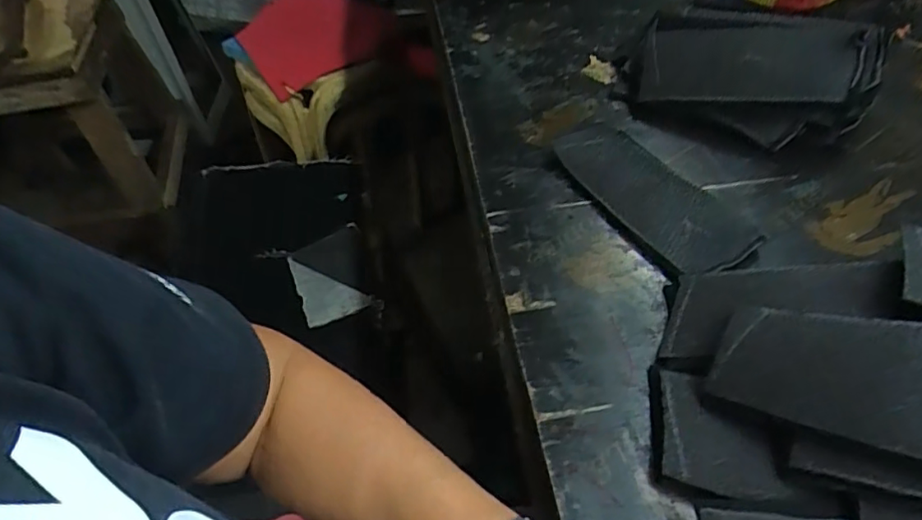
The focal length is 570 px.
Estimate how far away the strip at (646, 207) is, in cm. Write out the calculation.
Opposite edges: (565, 135), (739, 264)
Actual size ~ 17.5 cm
Size in pixels = sqrt((739 - 565)**2 + (264 - 135)**2) = 217 px
Distance = focal length * actual size / size in pixels = 570 * 17.5 / 217 = 46.0 cm
